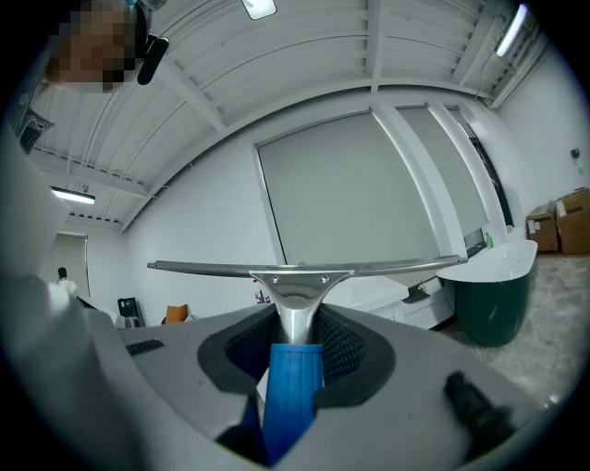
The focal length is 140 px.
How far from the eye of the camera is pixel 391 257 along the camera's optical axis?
1222 millimetres

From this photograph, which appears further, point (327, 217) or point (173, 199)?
point (173, 199)

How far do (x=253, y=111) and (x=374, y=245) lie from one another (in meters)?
2.037

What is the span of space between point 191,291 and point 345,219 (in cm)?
207.8

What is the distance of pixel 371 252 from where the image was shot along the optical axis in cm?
127.4

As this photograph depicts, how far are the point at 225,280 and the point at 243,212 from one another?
0.766 m

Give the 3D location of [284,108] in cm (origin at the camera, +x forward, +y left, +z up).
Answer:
(144.4, 14.2, 165.3)

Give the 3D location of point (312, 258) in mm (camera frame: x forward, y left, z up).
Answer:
(1399, -173, -230)

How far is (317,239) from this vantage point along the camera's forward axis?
4.601 ft

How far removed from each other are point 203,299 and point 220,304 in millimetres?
283

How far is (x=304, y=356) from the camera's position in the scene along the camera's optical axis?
7.1 centimetres

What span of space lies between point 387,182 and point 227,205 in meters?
1.774

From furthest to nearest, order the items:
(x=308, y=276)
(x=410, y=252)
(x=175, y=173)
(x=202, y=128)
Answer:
(x=175, y=173) → (x=202, y=128) → (x=410, y=252) → (x=308, y=276)

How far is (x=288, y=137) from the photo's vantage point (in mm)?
1589

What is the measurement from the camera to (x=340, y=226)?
1.362 meters

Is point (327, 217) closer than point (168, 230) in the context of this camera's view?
Yes

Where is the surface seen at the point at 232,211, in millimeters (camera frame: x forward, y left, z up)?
(1461, 690, 271)

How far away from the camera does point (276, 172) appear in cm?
157.8

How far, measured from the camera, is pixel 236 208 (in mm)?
1452

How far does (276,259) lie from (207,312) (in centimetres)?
117.4

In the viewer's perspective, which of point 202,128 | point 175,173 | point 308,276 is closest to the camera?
point 308,276

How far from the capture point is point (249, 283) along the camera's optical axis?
132.7 centimetres

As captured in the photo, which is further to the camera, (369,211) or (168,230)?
(168,230)
